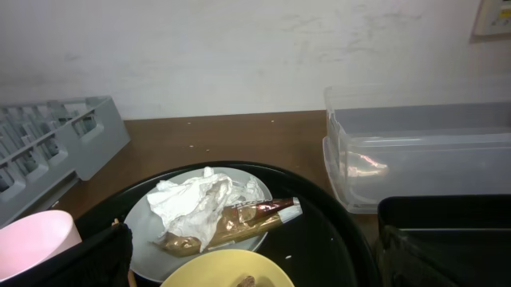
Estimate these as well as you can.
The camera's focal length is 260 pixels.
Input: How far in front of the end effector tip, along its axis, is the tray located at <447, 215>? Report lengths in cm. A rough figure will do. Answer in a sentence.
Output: The approach-axis offset between the TCP and the tray located at <447, 215> is 15 cm.
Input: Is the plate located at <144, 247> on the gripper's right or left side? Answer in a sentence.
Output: Relative to the end effector, the plate located at <144, 247> falls on the left.
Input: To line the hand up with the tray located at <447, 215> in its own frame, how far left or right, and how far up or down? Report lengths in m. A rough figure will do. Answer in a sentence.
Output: To line the gripper up with the tray located at <447, 215> in its own frame, it should move 0.21 m right and 0.12 m down.
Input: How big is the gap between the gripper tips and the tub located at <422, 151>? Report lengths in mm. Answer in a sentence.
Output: Right now, the tub located at <422, 151> is 251 mm from the gripper tips.
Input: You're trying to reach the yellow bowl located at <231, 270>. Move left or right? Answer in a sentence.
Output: To line up with the yellow bowl located at <231, 270>, the gripper must shift left.
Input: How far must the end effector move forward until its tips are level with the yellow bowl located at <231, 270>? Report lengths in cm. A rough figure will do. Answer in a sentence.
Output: The gripper's remaining advance to be level with the yellow bowl located at <231, 270> is 9 cm.
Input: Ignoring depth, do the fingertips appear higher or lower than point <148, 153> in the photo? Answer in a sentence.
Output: The fingertips are lower in the photo.
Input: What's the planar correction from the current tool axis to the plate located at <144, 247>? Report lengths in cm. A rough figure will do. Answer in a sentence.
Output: Aligning the claw with the plate located at <144, 247> in the gripper's own frame takes 13 cm left and 16 cm down.
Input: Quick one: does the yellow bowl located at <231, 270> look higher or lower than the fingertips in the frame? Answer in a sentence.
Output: In the frame, the yellow bowl located at <231, 270> appears lower than the fingertips.
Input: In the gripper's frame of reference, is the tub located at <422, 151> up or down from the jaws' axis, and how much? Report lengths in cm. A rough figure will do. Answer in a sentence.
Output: The up/down offset of the tub located at <422, 151> from the tool axis, in the gripper's own frame, is 5 cm down.
